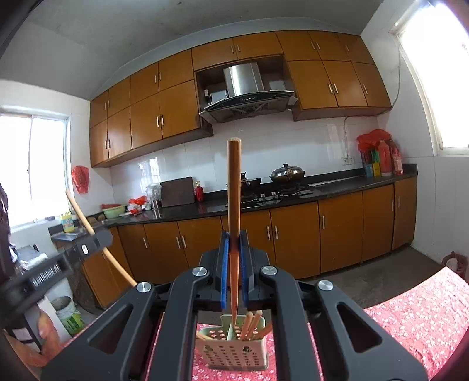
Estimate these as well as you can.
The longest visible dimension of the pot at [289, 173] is 0.29 meters.
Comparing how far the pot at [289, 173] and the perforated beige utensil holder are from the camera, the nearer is the perforated beige utensil holder.
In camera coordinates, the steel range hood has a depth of 1.40 meters.
